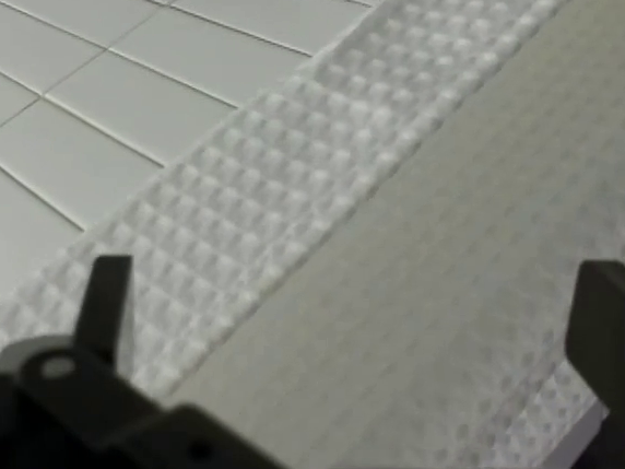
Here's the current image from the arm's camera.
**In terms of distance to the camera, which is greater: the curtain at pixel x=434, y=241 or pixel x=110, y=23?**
Pixel x=110, y=23

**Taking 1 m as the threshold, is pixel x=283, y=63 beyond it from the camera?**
No

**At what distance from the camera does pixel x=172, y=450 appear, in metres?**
0.089 m

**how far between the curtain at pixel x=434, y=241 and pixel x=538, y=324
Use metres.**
0.037 m

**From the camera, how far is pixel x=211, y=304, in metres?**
0.203 m

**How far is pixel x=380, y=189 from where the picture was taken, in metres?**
0.224 m

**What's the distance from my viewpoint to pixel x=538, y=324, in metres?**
0.241 m

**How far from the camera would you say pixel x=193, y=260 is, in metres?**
0.215 m

